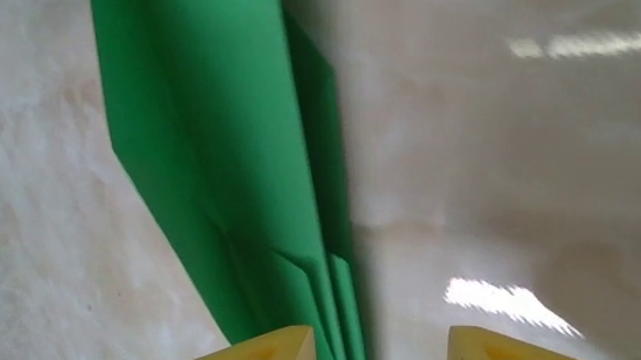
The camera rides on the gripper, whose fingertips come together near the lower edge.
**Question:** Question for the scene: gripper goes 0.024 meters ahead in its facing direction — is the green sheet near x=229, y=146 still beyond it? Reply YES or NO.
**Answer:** YES

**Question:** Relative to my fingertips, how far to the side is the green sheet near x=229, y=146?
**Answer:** left: 4 centimeters

